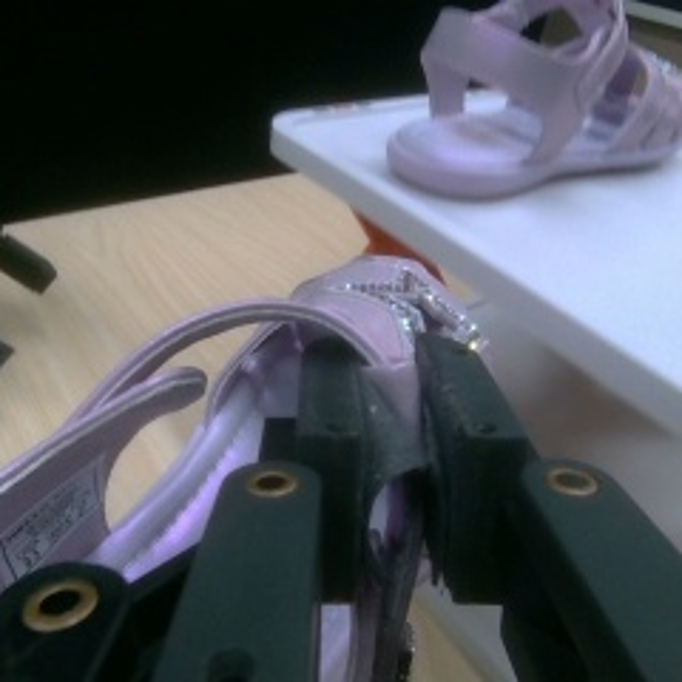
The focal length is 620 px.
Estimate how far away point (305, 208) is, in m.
0.602
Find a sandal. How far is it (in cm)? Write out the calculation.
Position in the image: (620, 109)
Edge pixels: (429, 109), (679, 71)
Apparent span = √((679 − 429)² + (109 − 71)²) = 253 px
True span ≈ 11.5 cm
Distance = focal length × true span / apparent span = 620 × 11.5 / 253 = 28.2 cm
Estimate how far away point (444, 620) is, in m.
0.279
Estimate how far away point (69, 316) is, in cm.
43.2
